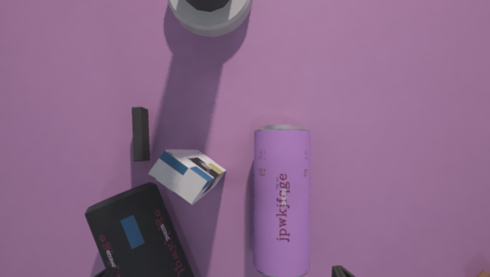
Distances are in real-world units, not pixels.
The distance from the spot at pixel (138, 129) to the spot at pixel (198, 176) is 12.3 cm.
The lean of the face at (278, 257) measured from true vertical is 80°.
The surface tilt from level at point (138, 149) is 1°.
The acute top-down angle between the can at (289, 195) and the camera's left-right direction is 90°.
